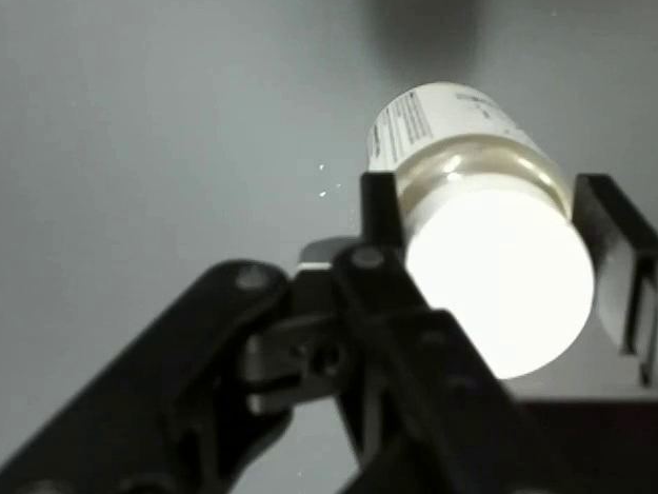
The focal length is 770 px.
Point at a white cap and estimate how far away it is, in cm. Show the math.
Location: (499, 258)
Edge pixels: (435, 191), (574, 341)
Size in the image = sqrt((574 - 435)^2 + (341 - 191)^2) = 205 px
Physical size ≈ 4.2 cm
Distance = focal length * physical size / size in the image = 770 * 4.2 / 205 = 15.8 cm
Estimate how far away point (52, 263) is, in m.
0.371
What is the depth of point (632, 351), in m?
0.138
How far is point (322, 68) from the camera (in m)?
0.343
